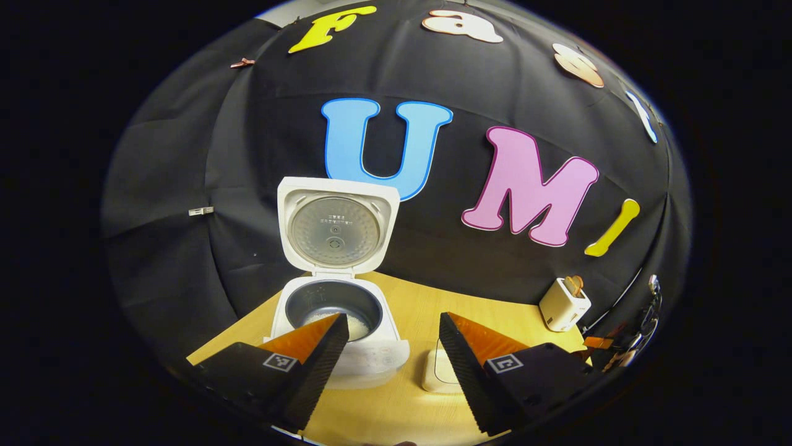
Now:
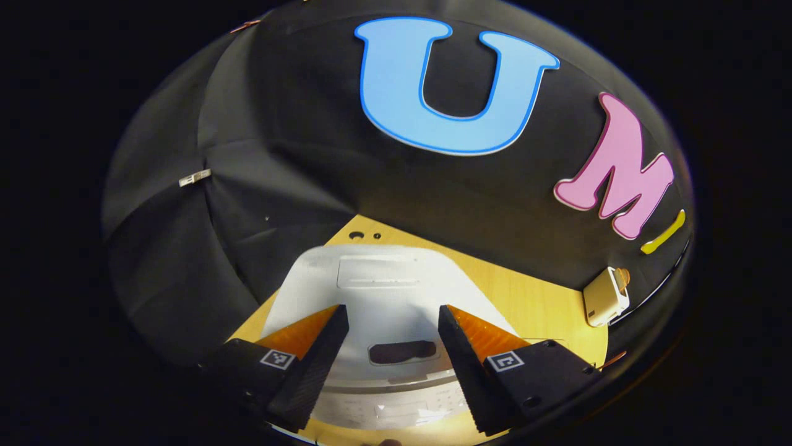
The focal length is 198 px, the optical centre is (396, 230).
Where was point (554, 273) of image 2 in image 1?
[498, 291]
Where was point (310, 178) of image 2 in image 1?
hidden
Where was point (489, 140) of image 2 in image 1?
[404, 191]
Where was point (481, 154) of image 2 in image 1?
[402, 201]
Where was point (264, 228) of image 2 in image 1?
[251, 262]
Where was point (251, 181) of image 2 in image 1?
[245, 222]
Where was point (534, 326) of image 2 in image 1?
hidden
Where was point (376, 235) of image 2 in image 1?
hidden
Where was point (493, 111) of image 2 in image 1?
[405, 169]
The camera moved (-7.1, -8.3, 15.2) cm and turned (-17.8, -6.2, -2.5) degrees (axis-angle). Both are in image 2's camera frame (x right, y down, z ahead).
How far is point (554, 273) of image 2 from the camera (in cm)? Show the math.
In image 1: (498, 291)
Lens distortion: too large to triangulate
Estimated depth: about 47.2 cm
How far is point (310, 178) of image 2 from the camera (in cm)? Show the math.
In image 1: hidden, so can't triangulate
Estimated depth: about 50.1 cm
